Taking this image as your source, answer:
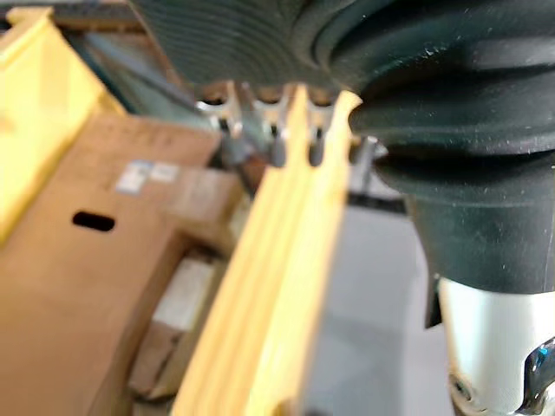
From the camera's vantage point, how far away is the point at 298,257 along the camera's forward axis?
189mm

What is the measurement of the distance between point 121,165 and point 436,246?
477 mm

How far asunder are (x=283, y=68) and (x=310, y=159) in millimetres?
70

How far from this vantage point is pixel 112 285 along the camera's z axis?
1.123 feet

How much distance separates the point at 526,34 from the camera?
46mm

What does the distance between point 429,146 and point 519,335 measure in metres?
0.071

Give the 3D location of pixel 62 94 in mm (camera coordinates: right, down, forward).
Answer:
(-397, -216, 463)

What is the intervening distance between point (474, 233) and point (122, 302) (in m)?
0.380

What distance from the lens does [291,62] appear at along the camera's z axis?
0.082 metres

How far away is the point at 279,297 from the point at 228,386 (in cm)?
6.1

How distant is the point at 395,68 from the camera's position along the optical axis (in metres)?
0.061

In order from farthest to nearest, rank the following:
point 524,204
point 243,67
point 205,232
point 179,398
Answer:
point 205,232 > point 179,398 > point 243,67 > point 524,204

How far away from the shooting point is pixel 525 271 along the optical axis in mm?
70

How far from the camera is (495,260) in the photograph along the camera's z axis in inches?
2.87

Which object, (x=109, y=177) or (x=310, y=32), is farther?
(x=109, y=177)

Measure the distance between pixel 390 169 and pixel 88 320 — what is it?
0.403 meters

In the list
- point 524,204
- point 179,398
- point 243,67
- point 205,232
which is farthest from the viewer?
point 205,232

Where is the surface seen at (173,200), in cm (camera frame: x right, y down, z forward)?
(-16.4, -2.2, 38.2)

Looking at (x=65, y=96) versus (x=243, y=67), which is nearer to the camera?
(x=243, y=67)

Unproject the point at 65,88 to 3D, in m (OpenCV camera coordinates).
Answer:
(-0.394, -0.228, 0.466)

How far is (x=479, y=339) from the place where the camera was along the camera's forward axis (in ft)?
0.296

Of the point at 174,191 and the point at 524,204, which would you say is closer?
the point at 524,204

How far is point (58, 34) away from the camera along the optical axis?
1.375 feet
